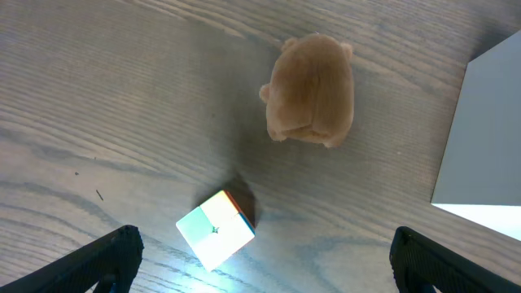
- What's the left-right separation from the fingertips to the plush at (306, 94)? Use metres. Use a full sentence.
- The left/right gap between the gripper fingers and the plush at (306, 94) measures 0.038 m to the right.
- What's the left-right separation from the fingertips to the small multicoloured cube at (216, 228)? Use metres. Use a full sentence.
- The left/right gap between the gripper fingers and the small multicoloured cube at (216, 228) measures 0.039 m to the left.
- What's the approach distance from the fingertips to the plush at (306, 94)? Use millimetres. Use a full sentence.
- Only counting the approach direction, the plush at (306, 94) is forward of the fingertip plane by 153 mm.
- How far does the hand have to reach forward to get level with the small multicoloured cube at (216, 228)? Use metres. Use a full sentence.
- For the fingertips to be even with the small multicoloured cube at (216, 228), the arm must advance 0.100 m.
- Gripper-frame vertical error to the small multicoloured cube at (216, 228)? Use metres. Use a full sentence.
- The up/down offset of the small multicoloured cube at (216, 228) from the tool axis, in gripper coordinates, is 0.088 m down.
